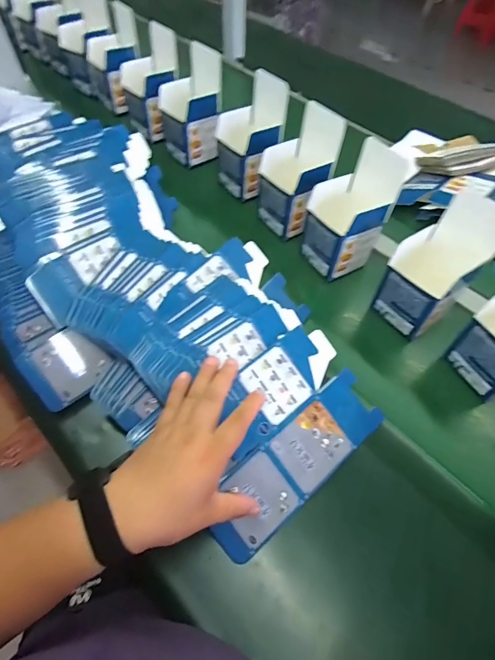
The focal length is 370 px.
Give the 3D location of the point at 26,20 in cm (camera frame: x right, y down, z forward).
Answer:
(-60.5, -84.5, 100.1)

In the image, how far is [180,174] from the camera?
30.09 inches

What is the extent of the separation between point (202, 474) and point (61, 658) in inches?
6.05

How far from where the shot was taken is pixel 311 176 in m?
0.564

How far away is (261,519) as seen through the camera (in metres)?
0.385

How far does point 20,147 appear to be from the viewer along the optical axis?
58.8 centimetres

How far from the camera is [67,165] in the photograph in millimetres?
544

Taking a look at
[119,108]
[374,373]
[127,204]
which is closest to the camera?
[127,204]

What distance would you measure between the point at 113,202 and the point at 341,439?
0.429 m

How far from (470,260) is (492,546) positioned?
0.334 m

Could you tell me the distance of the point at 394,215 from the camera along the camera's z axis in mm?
652

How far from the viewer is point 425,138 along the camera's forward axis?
2.667ft

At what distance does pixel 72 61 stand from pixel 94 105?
0.096 m

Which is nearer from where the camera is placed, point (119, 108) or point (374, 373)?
point (374, 373)

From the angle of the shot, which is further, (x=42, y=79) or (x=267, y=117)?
(x=42, y=79)

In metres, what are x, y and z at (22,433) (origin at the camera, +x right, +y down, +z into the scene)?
(-0.610, 0.282, 0.993)

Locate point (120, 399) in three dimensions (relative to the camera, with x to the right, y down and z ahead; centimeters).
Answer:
(-14.7, 8.0, 42.3)

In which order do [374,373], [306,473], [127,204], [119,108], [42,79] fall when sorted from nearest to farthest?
[306,473] → [127,204] → [374,373] → [119,108] → [42,79]

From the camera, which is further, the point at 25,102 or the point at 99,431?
the point at 25,102

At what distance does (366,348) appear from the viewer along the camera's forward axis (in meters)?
0.589

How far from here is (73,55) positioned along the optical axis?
0.853 m

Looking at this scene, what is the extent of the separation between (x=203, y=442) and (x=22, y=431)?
2.899ft
